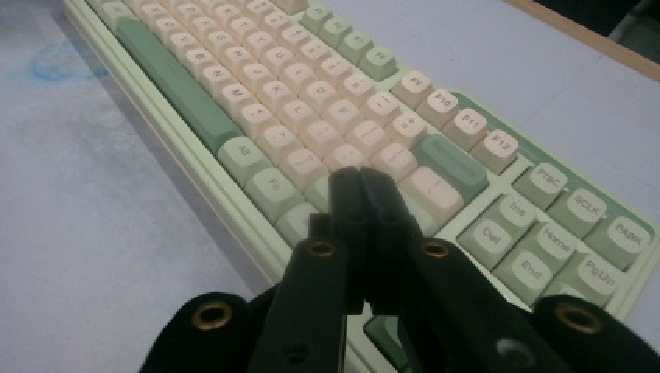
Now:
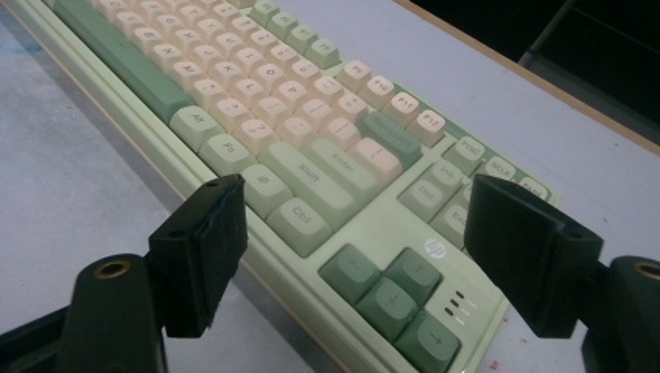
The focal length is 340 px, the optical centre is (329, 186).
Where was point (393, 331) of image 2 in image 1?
out of view
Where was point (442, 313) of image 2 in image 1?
out of view
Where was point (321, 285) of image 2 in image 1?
[366, 345]
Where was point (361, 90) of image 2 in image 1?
[420, 106]
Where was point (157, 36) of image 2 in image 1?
[208, 57]
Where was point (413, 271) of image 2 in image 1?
hidden
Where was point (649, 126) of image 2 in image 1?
out of view
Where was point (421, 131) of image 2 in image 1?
[488, 155]
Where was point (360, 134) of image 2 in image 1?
[416, 162]
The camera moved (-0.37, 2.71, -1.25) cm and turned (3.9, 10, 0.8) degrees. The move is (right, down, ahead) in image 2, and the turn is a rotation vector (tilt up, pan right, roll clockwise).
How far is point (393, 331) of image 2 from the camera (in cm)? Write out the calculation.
In image 1: out of view, so can't triangulate
Depth ≈ 12.1 cm
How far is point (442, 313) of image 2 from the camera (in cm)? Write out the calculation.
In image 1: out of view, so can't triangulate
Depth ≈ 13.3 cm
